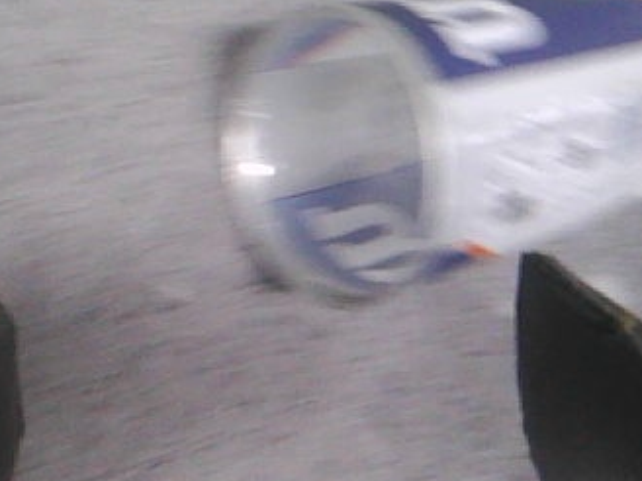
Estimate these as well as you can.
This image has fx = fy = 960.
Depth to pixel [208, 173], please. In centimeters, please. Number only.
25.4
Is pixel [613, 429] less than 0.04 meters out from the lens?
no
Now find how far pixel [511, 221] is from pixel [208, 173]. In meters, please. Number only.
0.079
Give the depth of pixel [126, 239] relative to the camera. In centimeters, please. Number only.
23.8
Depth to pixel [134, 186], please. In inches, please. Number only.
9.5
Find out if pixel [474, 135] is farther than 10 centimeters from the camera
yes
